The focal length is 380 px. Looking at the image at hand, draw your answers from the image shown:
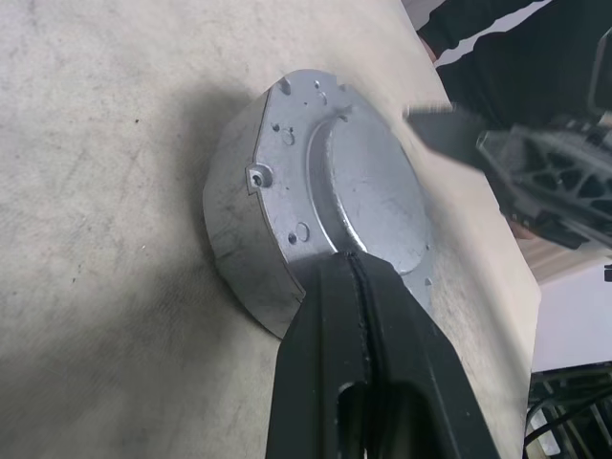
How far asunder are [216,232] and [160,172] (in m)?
0.03

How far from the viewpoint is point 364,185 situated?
4.91 inches

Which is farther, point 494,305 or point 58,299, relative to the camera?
point 494,305

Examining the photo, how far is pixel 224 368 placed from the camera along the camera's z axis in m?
0.11

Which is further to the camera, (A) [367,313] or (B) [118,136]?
(B) [118,136]

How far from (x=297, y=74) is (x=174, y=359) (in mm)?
97

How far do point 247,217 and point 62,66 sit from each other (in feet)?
0.22

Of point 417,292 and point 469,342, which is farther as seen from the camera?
point 469,342

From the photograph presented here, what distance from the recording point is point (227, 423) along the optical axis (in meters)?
0.10

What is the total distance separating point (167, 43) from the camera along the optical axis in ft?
0.46

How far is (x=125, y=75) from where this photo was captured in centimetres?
11.9

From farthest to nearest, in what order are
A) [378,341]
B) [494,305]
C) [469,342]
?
[494,305] → [469,342] → [378,341]

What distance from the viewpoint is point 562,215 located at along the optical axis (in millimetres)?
159

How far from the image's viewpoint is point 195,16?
0.518 ft

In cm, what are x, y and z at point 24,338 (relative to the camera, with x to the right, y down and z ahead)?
(-5.7, 2.2, 7.5)

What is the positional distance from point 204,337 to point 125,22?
0.11 m

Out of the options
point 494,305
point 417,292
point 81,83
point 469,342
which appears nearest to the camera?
point 81,83

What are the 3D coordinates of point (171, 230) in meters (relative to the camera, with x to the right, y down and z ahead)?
(-0.039, 0.000, 0.111)

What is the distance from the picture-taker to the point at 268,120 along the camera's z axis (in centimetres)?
10.7

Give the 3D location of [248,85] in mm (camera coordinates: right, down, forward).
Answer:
(-26, -65, 169)

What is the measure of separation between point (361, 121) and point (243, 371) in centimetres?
9.6

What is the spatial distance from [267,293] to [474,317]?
0.759 feet

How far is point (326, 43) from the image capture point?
0.27 metres
